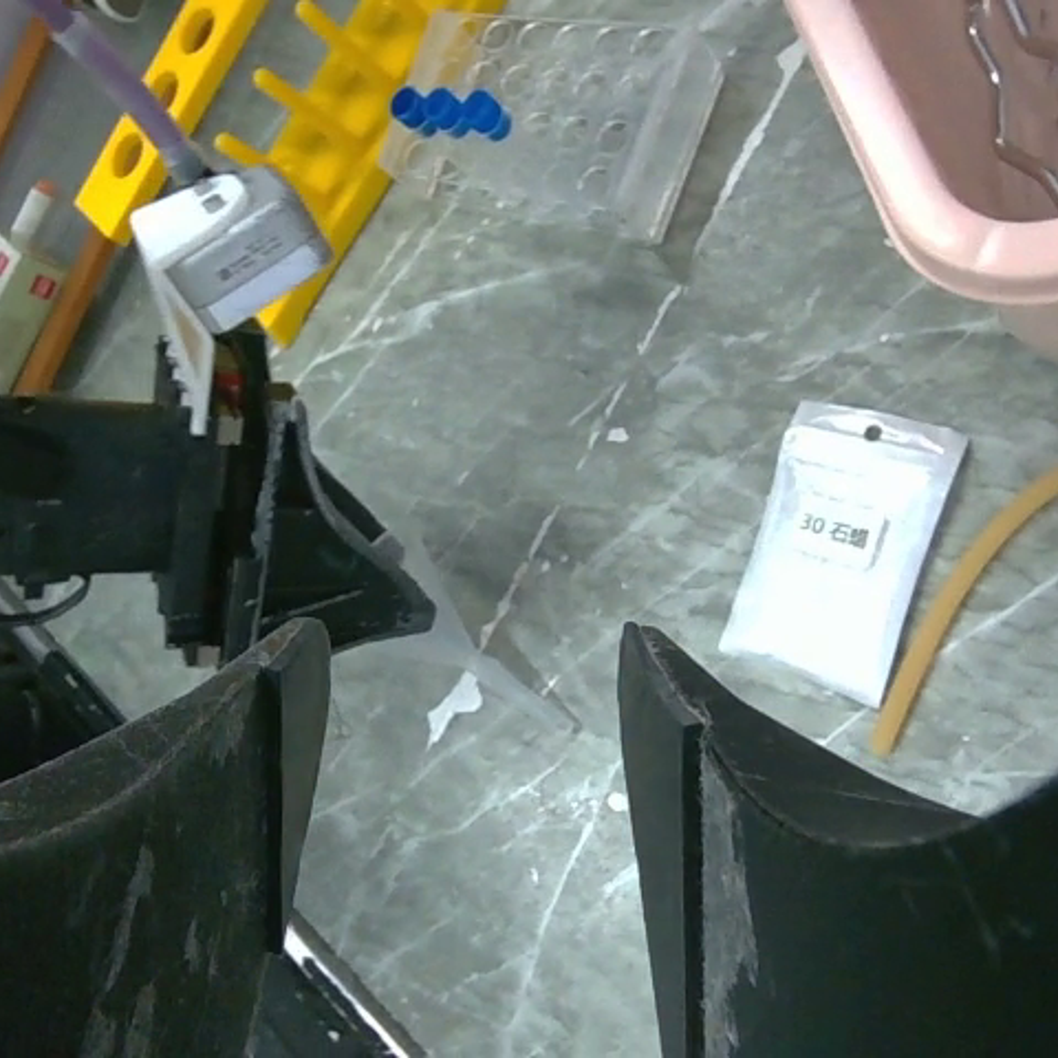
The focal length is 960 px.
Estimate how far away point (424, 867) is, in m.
0.399
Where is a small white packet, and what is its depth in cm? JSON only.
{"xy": [867, 472], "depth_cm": 32.6}
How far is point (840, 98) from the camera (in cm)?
20.4
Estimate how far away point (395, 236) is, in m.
0.463
